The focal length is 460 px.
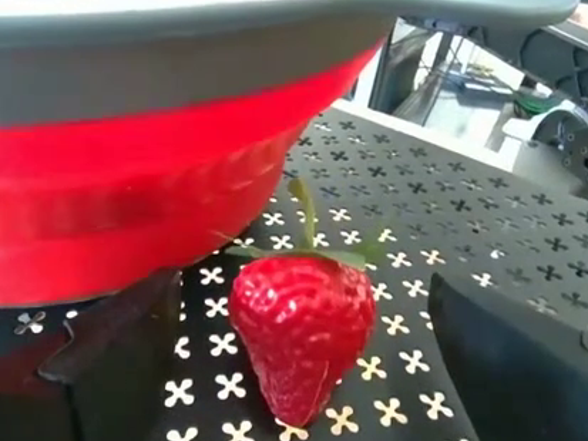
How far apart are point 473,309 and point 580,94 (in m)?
0.289

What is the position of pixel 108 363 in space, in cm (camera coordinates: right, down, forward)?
(-2.8, 2.1, 6.7)

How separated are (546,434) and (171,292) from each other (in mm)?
71

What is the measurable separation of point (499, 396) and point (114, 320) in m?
0.068

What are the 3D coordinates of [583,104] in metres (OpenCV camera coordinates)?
(0.187, -0.075, 0.309)

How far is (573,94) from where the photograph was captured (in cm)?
31.6

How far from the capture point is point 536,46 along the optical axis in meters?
0.337

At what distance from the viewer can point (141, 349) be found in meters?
0.079

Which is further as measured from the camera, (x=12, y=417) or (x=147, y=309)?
(x=147, y=309)

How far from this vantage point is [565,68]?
0.319 metres

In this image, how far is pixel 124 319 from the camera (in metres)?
0.077

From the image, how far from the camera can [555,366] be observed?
0.224ft

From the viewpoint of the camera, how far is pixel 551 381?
0.229ft

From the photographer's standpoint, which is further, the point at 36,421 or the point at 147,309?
the point at 147,309

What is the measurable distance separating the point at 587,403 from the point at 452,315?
3.4 cm

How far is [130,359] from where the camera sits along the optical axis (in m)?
0.075

